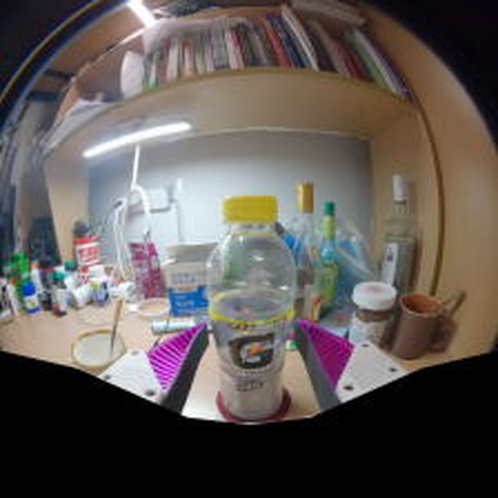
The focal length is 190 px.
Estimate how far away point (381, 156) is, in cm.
40.7
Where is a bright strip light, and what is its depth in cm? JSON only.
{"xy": [176, 127], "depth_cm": 32.0}
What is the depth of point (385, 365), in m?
0.06
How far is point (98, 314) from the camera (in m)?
0.36
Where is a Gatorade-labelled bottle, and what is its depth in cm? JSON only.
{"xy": [252, 274], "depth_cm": 12.9}
